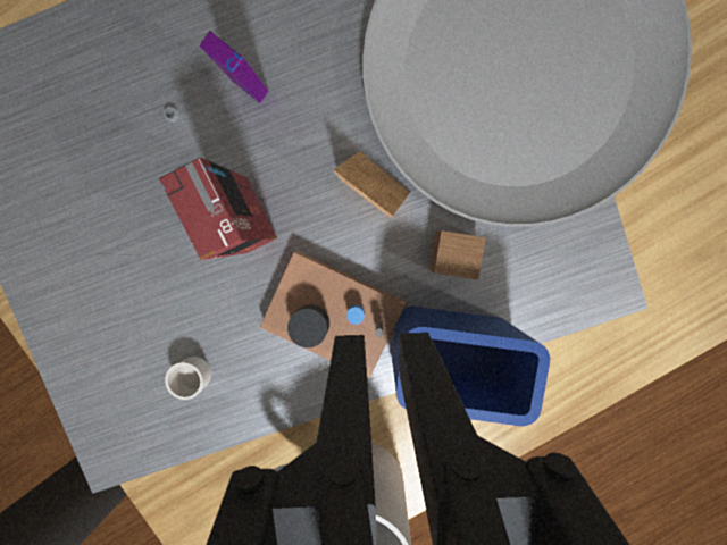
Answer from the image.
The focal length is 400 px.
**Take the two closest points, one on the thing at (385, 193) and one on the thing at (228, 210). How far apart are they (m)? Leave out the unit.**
0.07

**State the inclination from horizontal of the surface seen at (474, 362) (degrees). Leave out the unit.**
0

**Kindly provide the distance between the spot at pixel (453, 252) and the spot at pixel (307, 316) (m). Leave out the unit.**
0.12

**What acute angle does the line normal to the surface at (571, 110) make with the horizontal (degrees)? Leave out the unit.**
90

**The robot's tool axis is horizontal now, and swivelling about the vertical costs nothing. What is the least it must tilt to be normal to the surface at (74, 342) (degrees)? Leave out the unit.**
90

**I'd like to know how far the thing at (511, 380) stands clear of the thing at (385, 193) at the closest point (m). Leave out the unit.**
0.07

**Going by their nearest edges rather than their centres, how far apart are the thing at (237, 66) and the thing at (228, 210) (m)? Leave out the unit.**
0.06

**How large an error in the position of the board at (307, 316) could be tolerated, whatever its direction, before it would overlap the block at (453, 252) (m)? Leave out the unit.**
0.03

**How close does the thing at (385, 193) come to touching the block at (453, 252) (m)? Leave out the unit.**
0.04

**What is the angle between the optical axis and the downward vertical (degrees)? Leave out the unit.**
6

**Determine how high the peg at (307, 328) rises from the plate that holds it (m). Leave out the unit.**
0.02

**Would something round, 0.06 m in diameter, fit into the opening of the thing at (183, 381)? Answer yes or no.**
No.

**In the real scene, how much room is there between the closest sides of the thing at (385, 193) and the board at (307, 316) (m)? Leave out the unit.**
0.06

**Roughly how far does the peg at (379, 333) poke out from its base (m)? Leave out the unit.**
0.02

